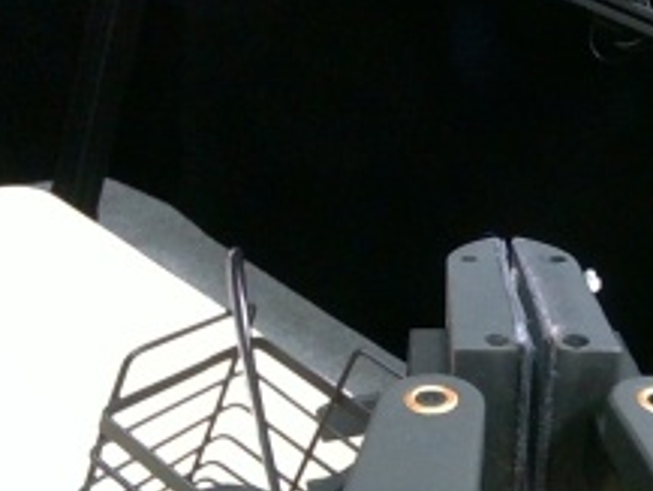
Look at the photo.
The surface at 470,227 sits 126.4 cm from the camera.
From the look of it, the surface at 410,390 is 7.2 cm from the camera.
The estimated depth of the surface at 410,284 from the camera is 136.5 cm.
The surface at 470,227 lies at a distance from the surface at 534,369 of about 121.3 cm.
The surface at 133,155 is at a depth of 173.5 cm.
